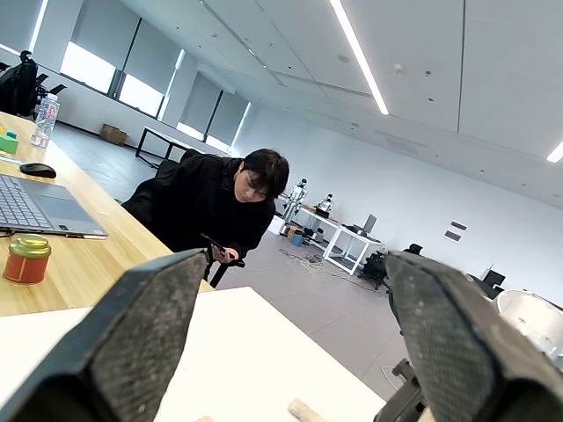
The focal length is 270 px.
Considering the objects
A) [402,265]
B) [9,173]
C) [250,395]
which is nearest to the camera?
[402,265]

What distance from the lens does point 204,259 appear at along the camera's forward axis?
92 millimetres

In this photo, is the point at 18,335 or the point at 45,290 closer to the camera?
the point at 18,335

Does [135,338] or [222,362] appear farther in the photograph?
[222,362]

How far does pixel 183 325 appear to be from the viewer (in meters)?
0.078

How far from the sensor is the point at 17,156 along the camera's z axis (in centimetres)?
87.0

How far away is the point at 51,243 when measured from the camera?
22.05 inches

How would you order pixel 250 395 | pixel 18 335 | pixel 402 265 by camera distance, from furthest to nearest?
pixel 250 395, pixel 18 335, pixel 402 265

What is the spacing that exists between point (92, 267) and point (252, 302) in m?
0.358

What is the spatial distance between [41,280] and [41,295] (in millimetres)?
45

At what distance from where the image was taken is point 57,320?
1.252 ft

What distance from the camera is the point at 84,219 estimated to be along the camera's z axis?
2.309 ft

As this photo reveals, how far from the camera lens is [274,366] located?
1.672 ft

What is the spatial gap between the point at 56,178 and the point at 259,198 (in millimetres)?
659

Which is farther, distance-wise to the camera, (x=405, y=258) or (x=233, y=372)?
(x=233, y=372)

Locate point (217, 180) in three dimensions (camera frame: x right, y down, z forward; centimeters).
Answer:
(-29.2, -20.8, 106.8)

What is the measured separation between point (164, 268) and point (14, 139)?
1.277 meters

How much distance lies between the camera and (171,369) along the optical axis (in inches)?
2.80

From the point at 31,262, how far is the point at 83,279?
0.304 ft

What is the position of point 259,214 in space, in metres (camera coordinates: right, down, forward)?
(-0.128, -0.073, 1.122)

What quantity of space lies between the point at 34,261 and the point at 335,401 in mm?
574

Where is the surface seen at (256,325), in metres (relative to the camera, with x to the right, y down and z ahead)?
(-0.077, 0.213, 0.606)

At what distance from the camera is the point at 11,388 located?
0.275 m
